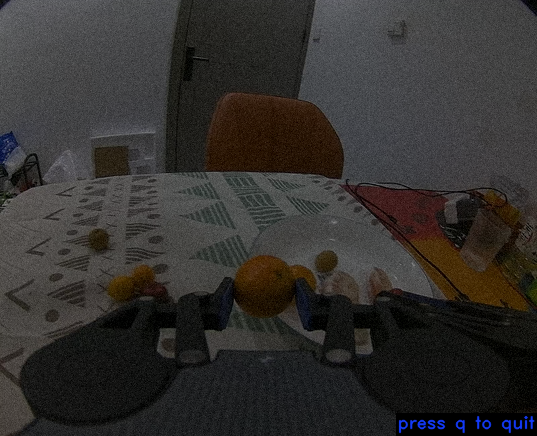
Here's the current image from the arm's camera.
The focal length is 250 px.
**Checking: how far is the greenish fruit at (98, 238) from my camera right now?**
243mm

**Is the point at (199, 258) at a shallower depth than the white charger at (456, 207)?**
Yes

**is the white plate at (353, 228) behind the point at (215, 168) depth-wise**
No

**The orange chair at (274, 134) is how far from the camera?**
765mm

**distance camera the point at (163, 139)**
1459mm

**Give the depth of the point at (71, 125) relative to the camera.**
1149mm

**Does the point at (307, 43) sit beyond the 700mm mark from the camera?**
Yes

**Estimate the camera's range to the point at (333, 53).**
1168mm

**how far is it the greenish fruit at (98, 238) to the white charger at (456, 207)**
694mm

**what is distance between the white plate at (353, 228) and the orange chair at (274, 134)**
541mm

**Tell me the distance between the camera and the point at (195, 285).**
236mm

